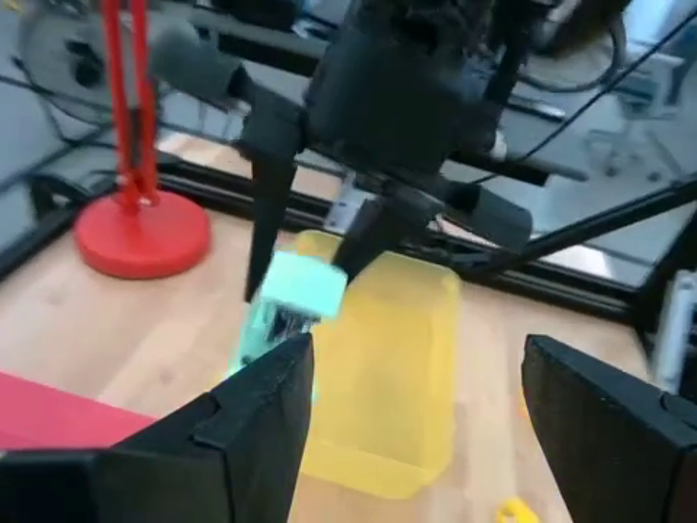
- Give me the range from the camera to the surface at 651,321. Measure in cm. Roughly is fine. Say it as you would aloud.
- sixty centimetres
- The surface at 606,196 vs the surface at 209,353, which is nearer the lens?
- the surface at 209,353
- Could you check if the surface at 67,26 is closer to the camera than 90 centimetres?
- no
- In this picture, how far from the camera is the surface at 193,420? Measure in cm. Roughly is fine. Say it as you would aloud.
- seven centimetres
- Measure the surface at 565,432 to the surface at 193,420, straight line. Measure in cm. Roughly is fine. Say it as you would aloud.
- six centimetres
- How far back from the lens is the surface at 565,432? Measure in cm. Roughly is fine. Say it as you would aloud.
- eight centimetres
